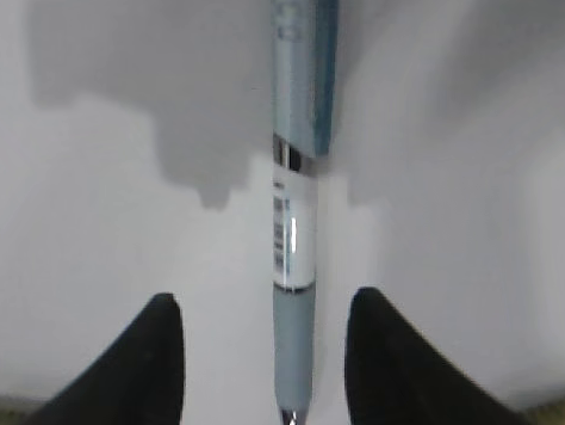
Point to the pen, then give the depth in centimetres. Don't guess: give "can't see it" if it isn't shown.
295,235, 15 centimeters

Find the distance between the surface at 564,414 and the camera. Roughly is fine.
18 centimeters.

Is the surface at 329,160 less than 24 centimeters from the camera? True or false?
True.

